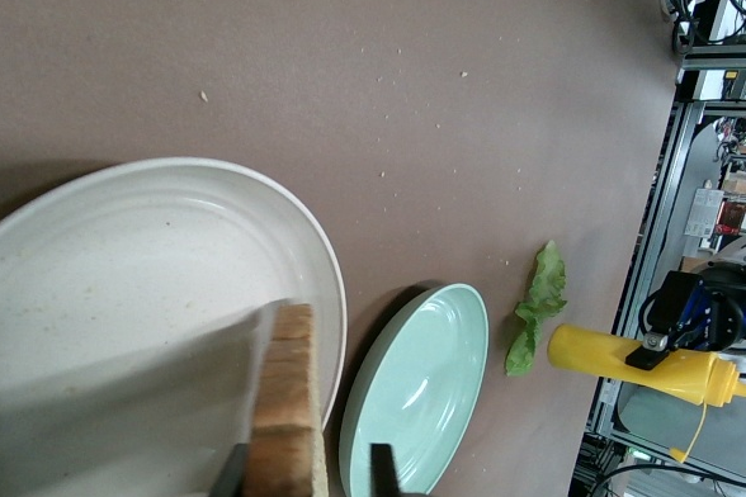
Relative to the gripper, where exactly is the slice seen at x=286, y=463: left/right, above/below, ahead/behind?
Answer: Left by 0.2 inches, up by 0.6 inches, back by 1.1 inches.
